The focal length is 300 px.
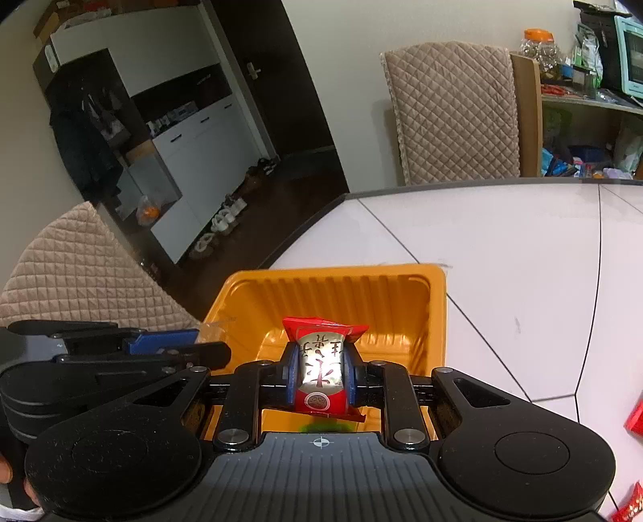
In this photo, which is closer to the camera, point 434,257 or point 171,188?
point 434,257

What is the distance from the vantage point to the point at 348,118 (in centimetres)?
115.8

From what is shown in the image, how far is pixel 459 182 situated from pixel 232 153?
2506 mm

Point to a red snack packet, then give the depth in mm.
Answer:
[321,369], 118 mm

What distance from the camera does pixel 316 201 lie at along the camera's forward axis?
2.09m

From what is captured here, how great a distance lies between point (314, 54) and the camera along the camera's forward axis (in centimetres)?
96.8

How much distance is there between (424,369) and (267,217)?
209.9 centimetres

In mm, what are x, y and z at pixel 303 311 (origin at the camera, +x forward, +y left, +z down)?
(300, 18, 34)

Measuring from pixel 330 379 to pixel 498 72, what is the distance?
1.04 m

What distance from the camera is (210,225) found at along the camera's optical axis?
225.9cm

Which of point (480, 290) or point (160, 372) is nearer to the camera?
point (160, 372)

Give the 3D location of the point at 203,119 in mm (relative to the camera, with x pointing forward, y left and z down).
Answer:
(2119, 989, -1320)

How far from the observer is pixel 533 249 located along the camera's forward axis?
293mm

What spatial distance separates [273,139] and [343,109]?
2029 mm

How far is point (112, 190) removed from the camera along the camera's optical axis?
1.57 m

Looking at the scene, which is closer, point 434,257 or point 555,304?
point 555,304

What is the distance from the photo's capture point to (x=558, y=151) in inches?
32.23

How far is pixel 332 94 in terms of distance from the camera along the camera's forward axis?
108.8 cm
